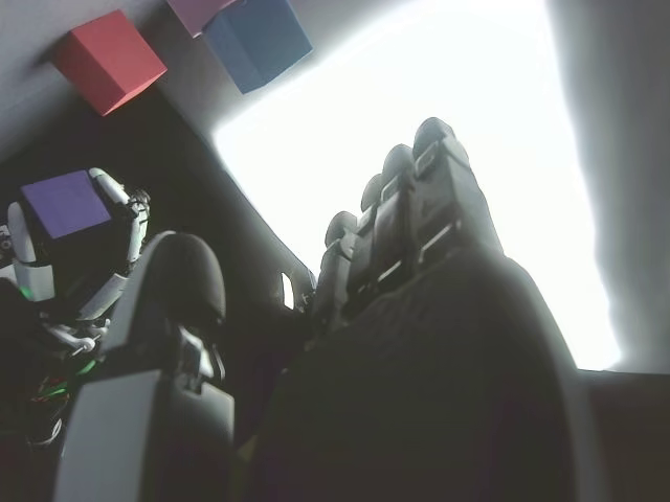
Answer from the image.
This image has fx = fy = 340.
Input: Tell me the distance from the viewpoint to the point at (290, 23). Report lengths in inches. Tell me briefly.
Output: The point at (290, 23) has a depth from the camera of 10.2 inches.
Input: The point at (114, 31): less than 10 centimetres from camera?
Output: No
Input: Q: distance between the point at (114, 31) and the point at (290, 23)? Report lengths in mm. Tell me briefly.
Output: Between the point at (114, 31) and the point at (290, 23), the distance is 218 millimetres.
